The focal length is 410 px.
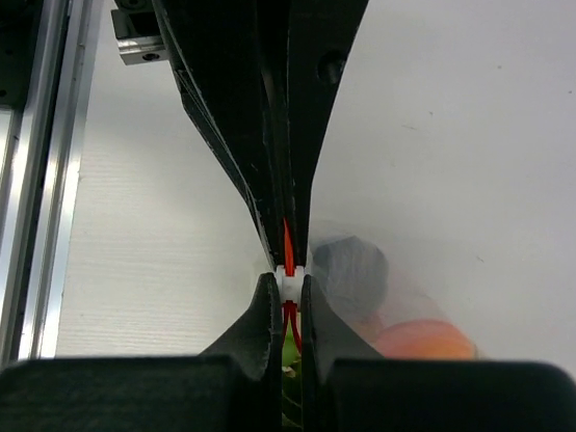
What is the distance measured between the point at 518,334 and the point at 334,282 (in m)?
0.199

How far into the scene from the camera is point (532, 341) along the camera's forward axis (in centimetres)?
40.1

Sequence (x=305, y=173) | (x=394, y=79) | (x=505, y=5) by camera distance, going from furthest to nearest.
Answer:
(x=505, y=5)
(x=394, y=79)
(x=305, y=173)

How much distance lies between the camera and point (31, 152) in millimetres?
367

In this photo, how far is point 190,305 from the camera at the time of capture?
36.1 cm

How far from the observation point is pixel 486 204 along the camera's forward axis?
422 millimetres

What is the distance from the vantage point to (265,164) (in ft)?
0.399

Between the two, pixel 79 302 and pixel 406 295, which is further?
pixel 406 295

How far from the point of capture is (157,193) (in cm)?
37.5

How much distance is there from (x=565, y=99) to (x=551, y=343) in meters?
0.277

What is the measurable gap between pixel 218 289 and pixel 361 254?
0.139 metres

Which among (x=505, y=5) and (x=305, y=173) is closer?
(x=305, y=173)

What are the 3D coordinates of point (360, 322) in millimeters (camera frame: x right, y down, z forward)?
(68, 101, 379)

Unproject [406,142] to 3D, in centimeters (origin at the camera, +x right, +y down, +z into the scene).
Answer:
(12.2, -7.6, 42.2)

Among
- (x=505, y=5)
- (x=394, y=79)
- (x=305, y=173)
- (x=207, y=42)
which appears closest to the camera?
(x=207, y=42)

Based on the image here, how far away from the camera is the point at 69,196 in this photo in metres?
0.365

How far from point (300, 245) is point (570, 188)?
429 millimetres

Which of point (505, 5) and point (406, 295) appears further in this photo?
point (505, 5)

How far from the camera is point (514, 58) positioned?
464 mm

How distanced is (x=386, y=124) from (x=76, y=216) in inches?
12.21

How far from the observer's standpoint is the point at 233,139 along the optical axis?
0.115 m

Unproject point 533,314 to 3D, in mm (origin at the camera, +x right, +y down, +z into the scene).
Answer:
(253, 101, 407)

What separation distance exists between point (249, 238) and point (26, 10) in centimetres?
29.1
